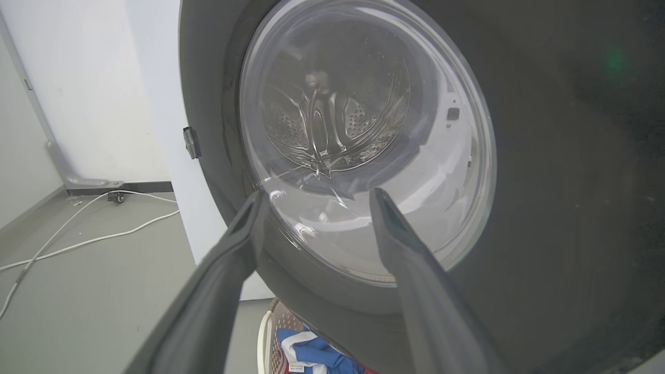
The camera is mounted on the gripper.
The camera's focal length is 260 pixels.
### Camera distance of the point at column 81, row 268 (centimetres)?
~72.6 centimetres

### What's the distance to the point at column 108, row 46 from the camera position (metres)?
~0.790 metres

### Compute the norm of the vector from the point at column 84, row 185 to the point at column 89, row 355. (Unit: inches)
~29.2 inches

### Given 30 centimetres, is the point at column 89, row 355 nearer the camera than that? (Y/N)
N

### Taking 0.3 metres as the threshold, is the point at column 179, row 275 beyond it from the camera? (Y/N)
Y

